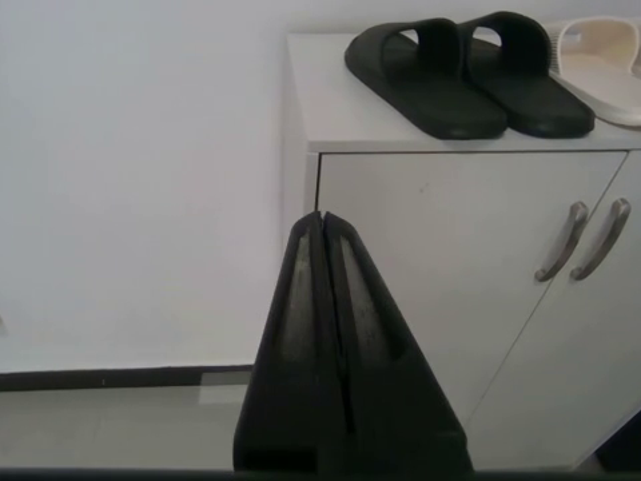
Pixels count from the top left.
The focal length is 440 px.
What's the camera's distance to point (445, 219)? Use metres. I'd say 0.352 metres.
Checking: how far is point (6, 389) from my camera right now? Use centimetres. Roughly 81.3 centimetres.
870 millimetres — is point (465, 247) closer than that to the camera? Yep
